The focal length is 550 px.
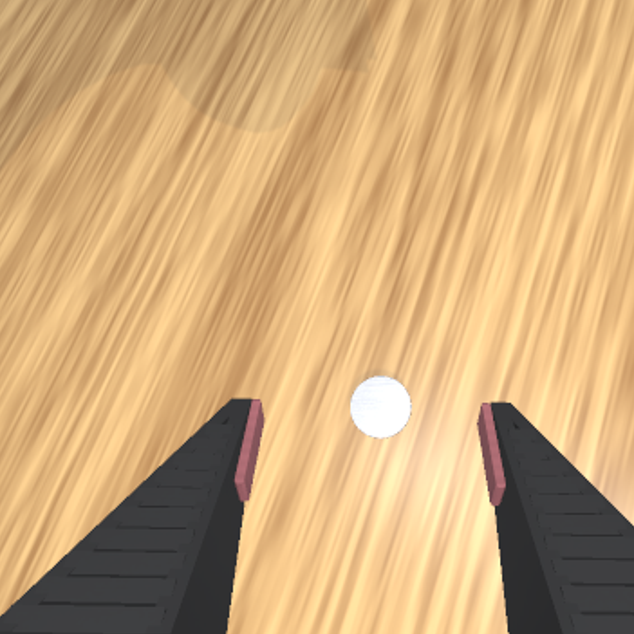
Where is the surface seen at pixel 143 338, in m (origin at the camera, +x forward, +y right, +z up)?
(0.258, -0.078, -0.010)

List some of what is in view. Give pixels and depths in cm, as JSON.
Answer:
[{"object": "coin", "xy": [380, 407], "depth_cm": 22.4}]

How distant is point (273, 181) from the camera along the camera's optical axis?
0.267m

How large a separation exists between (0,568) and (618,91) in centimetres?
34.2

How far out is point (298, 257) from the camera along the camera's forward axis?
25.3 cm

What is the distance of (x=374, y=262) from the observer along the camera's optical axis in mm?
244

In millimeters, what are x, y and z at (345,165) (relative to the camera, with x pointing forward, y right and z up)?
(261, 14, 73)

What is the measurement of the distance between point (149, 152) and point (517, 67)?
18.9cm

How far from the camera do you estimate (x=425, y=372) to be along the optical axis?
22.6 cm

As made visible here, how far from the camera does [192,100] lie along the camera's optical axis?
290 mm

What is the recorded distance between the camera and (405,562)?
8.21 inches

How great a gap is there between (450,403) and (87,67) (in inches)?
10.41

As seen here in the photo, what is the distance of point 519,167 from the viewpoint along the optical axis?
0.794 ft

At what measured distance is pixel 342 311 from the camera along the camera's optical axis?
24.1cm
